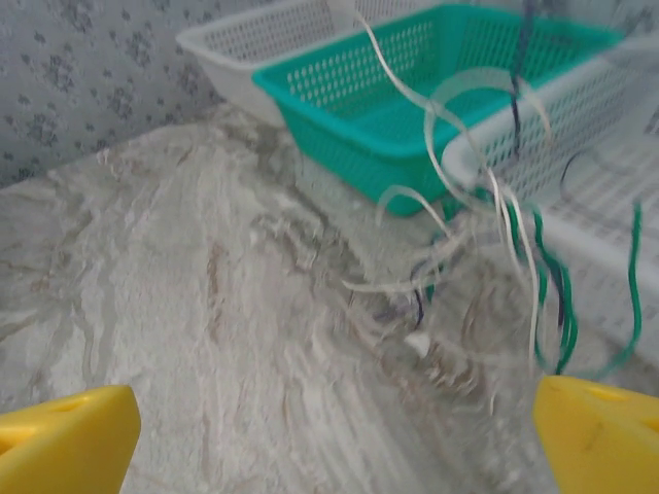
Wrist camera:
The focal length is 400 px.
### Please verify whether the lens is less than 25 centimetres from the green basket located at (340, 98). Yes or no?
No

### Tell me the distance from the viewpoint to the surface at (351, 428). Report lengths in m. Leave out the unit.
0.269

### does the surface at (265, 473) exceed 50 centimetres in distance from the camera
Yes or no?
No

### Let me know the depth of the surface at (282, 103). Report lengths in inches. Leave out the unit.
15.8

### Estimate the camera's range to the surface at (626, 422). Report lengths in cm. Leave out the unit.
6.8

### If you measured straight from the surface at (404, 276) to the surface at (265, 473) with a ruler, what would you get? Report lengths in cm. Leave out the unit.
19.1

